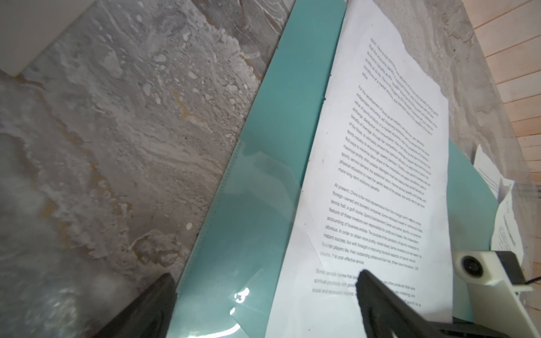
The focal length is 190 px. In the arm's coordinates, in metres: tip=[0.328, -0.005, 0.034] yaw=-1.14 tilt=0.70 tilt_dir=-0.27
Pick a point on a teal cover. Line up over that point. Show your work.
Teal cover: pixel (226, 288)
Spot straight below the gripper: (244, 263)
Error right in the picture ≈ -0.010 m
Error up in the picture ≈ -0.011 m
Picture right, in the arm's axes = (cos(yaw), sin(yaw)) = (cos(-1.14), sin(-1.14)) = (0.418, -0.909)
Picture up, in the arm's axes = (-sin(yaw), cos(yaw)) = (0.909, 0.418)
Move = error right * picture right + error up * picture up = -0.010 * (0.418, -0.909) + (-0.011) * (0.909, 0.418) = (-0.014, 0.004) m
Target = tip + move = (0.328, -0.005) + (-0.014, 0.004) = (0.314, -0.001) m
Length of the move = sqrt((-0.014)^2 + 0.004^2) = 0.015 m
Lined up to begin with (within 0.02 m)? 0.015 < 0.02, so yes
